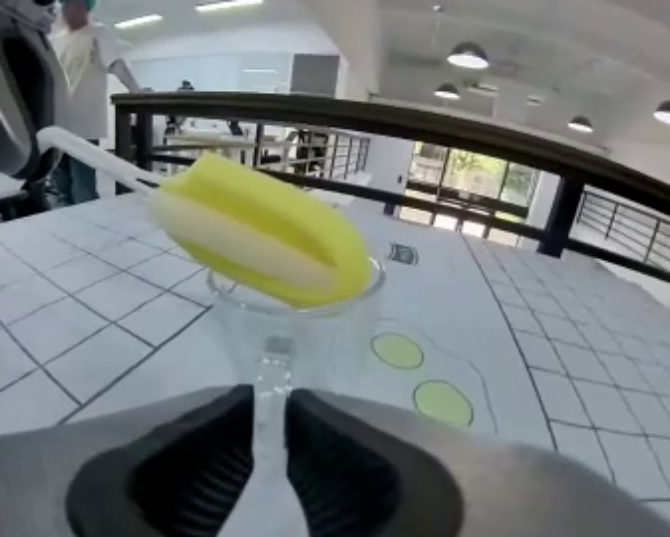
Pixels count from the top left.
1. i need the depth for the surface at <382, 84>
Answer in centimetres. Answer in a sentence.
I'd say 541.4 centimeters.
2. Give the depth of the surface at <346, 406> relative to the camera. Answer in centimetres. Tell me briefly.
Maybe 9.7 centimeters.
3. How far do you reckon the surface at <422, 178> is from the surface at <460, 345> (centimetres)? Answer in a sentence.
My estimate is 648.1 centimeters.
